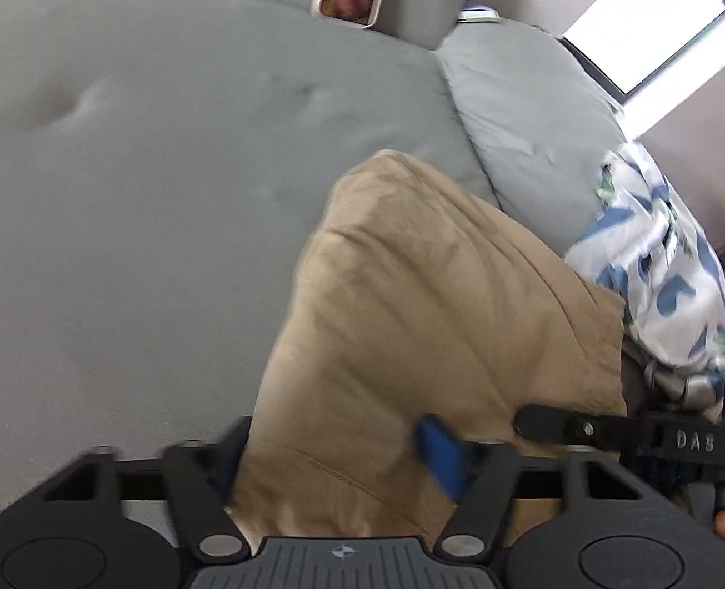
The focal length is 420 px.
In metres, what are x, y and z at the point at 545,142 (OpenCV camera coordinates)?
(0.209, -0.176, 0.421)

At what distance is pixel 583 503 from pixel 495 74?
55.2 cm

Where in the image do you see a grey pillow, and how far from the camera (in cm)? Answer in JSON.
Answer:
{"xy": [523, 120], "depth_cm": 43.9}

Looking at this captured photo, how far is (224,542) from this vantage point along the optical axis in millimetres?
57

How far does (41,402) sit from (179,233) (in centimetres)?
11.1

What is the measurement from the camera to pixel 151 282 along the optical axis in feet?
0.590

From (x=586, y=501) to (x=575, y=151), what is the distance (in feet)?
1.498

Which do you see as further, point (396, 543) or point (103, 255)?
point (103, 255)

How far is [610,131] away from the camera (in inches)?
17.64

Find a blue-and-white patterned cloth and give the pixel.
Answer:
[656, 270]

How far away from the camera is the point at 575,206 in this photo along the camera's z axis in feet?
1.242

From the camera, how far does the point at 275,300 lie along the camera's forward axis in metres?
0.210

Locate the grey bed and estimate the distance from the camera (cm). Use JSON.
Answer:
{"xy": [118, 186], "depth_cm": 19.5}

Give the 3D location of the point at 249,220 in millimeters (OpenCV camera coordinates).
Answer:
(-64, -43, 229)

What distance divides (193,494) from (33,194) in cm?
19.7

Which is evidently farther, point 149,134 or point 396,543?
point 149,134

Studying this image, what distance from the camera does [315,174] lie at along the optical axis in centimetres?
27.6

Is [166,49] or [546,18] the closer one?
[166,49]

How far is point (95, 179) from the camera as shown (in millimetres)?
191

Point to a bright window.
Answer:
(662, 20)

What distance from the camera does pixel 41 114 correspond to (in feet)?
0.634
